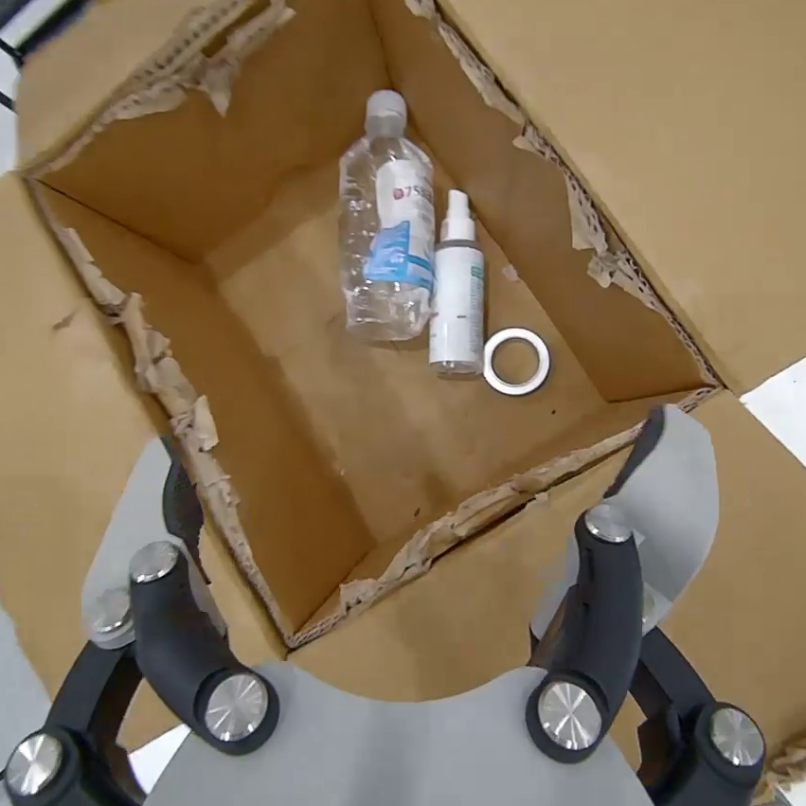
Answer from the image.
Measure the white spray bottle for me, longest side. Use mm. No need to be exact. Leave out the unit.
Answer:
140
How much jaw opening does the white spray bottle require? Use mm. No need to be exact. Leave out the unit.
Answer:
37
